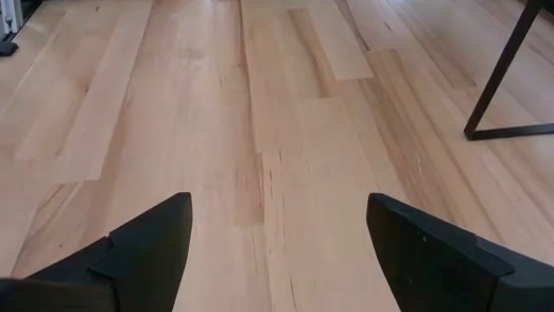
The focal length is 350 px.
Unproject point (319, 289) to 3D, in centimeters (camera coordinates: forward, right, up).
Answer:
(22.8, 2.7, -8.6)

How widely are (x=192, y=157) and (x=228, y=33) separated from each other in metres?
0.217

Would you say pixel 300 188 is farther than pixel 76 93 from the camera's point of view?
No

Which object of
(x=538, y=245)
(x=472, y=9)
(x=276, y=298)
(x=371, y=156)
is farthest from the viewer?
(x=472, y=9)

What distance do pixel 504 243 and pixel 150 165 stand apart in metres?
0.278

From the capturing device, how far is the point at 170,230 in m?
0.082

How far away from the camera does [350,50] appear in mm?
410

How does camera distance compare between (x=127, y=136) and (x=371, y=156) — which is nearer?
(x=371, y=156)

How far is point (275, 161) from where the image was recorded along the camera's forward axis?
0.299 meters

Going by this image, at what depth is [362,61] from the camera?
1.294ft

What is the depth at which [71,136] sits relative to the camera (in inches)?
12.83

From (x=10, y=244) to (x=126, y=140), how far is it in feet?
0.408

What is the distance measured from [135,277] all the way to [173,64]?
378 mm

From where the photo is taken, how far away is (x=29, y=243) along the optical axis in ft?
0.819

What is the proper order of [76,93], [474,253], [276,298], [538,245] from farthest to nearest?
[76,93] > [538,245] > [276,298] > [474,253]

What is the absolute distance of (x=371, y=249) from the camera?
0.245m

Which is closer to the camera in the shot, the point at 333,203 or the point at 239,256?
the point at 239,256

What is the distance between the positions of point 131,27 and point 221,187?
0.324m

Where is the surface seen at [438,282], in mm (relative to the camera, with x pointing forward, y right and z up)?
(76, 34, -27)

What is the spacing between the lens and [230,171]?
29.3 centimetres

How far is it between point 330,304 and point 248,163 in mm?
129

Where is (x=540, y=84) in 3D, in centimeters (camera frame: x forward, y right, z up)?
(35.9, 26.3, 7.2)

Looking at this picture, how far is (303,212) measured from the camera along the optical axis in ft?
0.872
